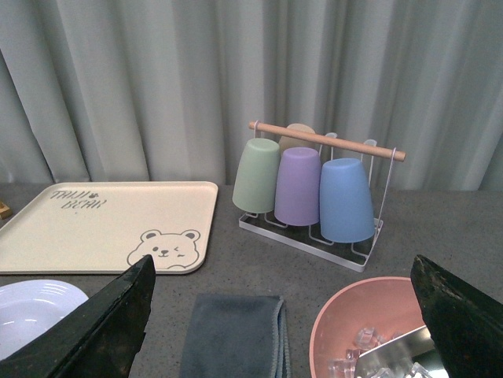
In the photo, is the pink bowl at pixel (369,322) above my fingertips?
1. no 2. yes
1
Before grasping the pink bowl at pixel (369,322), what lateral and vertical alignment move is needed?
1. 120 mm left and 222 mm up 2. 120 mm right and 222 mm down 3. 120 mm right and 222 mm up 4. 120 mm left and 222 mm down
2
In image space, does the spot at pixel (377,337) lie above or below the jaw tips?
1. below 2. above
1
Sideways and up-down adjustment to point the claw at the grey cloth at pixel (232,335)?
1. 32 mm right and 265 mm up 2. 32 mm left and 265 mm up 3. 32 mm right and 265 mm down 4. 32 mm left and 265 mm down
4
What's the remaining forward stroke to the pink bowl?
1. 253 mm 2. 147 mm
2
